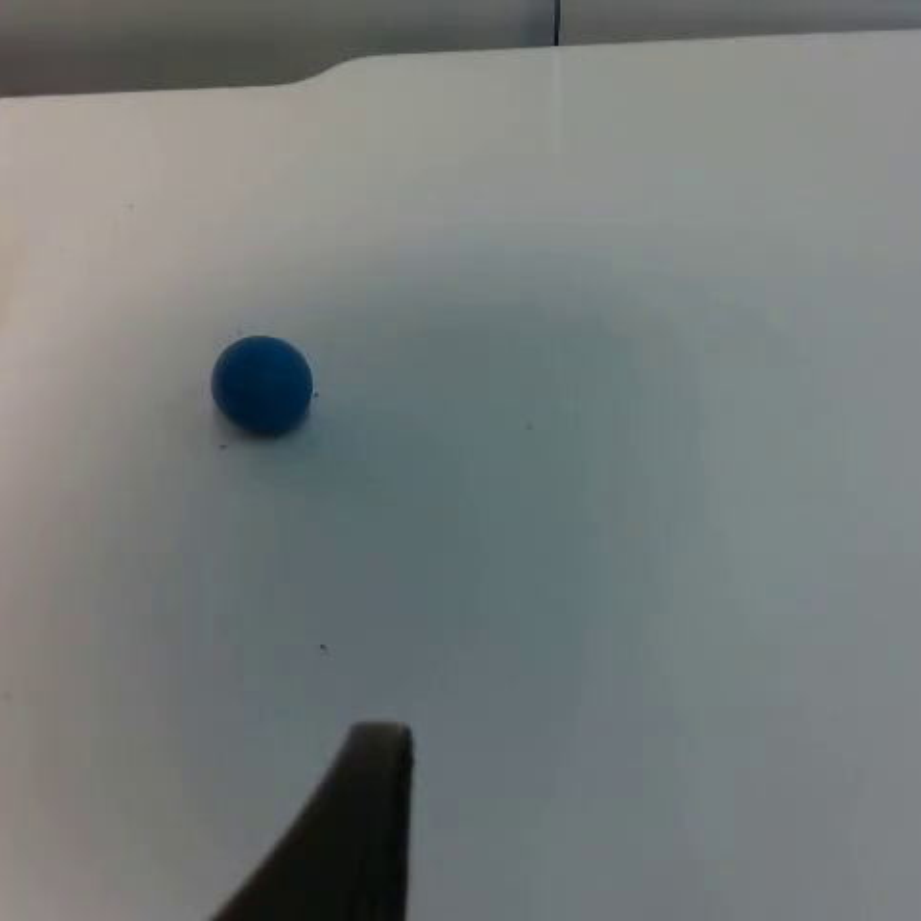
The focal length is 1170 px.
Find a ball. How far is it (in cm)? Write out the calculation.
Location: (261, 384)
Edge pixels: (262, 336), (262, 438)
Size in pixels = 438 − 336 = 102 px
Real size ≈ 4.4 cm
Distance = focal length × real size / size in pixels = 1170 × 4.4 / 102 = 50.5 cm
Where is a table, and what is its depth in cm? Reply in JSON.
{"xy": [708, 482], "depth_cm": 48.8}
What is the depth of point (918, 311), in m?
0.556
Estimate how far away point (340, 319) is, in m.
0.565
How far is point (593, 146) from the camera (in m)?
0.658
